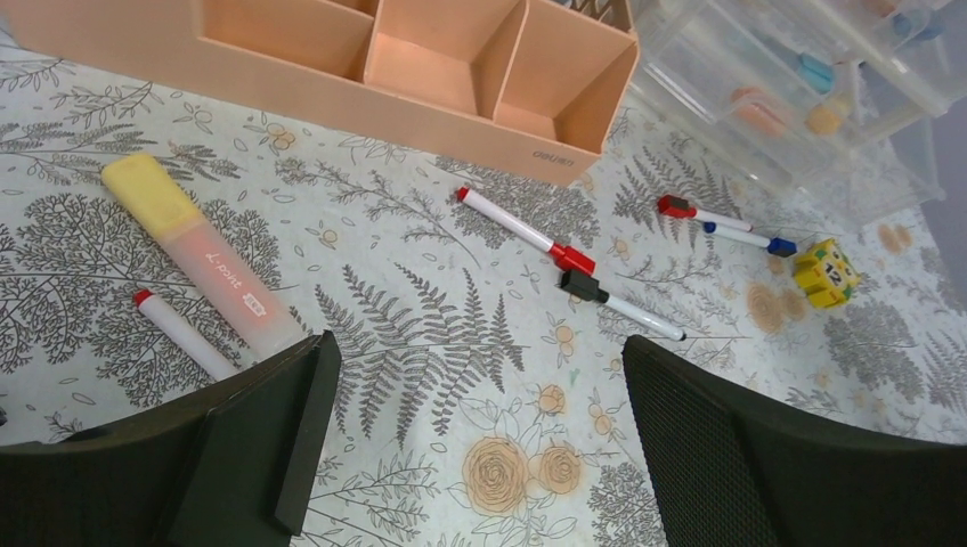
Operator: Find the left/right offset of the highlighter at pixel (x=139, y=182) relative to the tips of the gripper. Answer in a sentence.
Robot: It's 15.7 centimeters left.
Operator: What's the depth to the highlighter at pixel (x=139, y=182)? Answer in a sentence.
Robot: The camera is 22.3 centimeters from the highlighter at pixel (x=139, y=182).
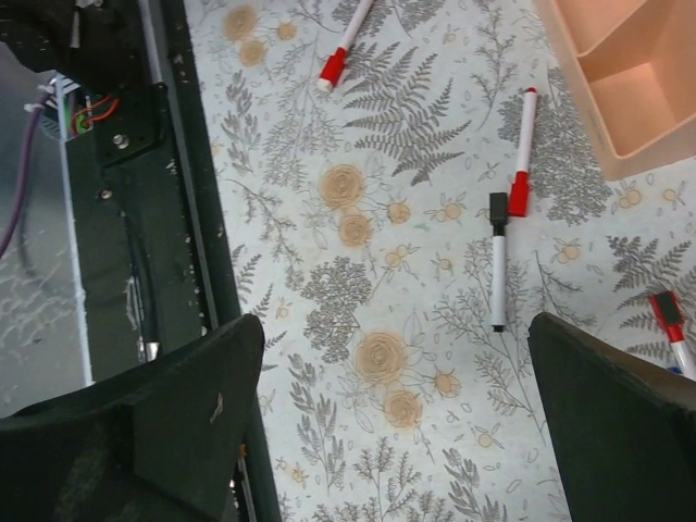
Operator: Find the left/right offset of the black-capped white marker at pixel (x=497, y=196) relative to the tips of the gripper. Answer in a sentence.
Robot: It's 7.5 centimeters right.
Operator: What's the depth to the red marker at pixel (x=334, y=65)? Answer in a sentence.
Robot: The camera is 41.3 centimeters from the red marker at pixel (x=334, y=65).
